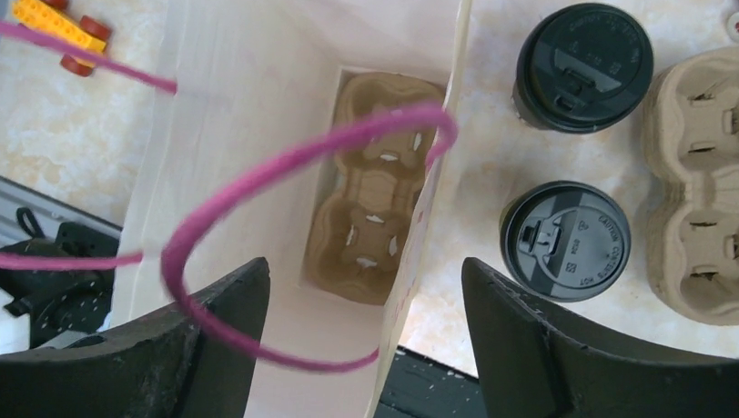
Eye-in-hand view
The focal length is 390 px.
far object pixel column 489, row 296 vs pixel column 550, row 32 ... pixel column 550, row 32
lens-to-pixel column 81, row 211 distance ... 47.6 centimetres
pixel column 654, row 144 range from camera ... 31.1 centimetres
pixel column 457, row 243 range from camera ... 40.5 centimetres
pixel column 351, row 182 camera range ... 38.2 centimetres
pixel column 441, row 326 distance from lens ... 41.4 centimetres
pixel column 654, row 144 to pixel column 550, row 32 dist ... 13.5 centimetres
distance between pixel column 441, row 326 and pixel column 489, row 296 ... 32.0 centimetres
